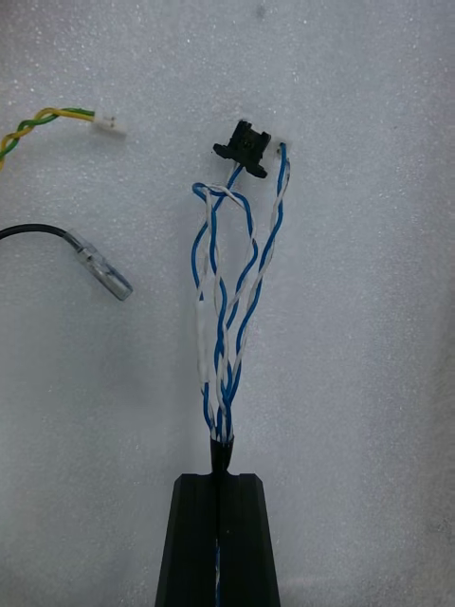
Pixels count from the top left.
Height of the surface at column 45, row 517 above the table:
0.0cm
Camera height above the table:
10.7cm
